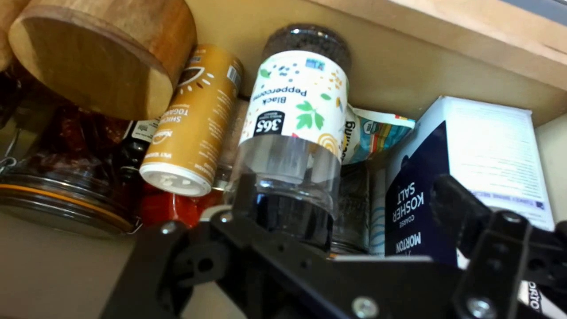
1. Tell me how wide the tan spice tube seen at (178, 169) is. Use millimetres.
43 millimetres
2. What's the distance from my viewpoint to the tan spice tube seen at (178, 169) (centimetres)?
21.0 centimetres
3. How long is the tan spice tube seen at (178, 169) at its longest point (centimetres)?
11.6 centimetres
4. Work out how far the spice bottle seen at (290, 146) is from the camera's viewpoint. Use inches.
7.0 inches
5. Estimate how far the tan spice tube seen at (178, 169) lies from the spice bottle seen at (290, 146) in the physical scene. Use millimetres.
80 millimetres
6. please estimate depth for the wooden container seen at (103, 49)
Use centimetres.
18.3 centimetres
